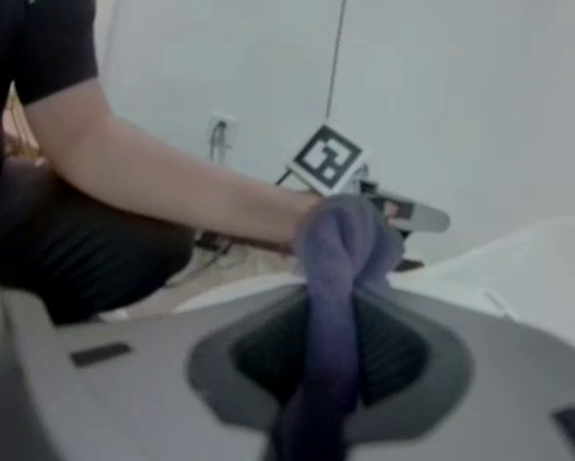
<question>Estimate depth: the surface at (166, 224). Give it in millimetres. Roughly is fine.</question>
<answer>249 millimetres.</answer>
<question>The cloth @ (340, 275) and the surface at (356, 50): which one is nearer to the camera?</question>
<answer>The cloth @ (340, 275).</answer>
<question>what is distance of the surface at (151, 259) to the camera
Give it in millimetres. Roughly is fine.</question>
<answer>238 millimetres.</answer>
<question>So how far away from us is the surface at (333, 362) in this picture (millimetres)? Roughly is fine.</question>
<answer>98 millimetres.</answer>
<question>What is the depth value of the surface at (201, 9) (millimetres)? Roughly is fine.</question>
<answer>440 millimetres.</answer>
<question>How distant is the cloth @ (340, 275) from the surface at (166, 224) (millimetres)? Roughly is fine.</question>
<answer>222 millimetres.</answer>
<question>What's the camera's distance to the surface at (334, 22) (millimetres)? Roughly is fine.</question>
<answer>433 millimetres.</answer>
